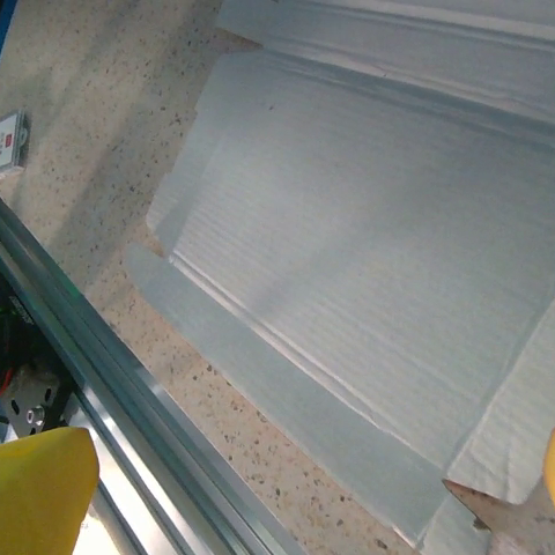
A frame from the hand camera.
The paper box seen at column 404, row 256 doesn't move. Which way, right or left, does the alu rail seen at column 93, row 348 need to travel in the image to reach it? Right
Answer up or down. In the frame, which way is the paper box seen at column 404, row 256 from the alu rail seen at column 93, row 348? Up
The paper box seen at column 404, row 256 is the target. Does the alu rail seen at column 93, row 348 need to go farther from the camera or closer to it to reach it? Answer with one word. Closer
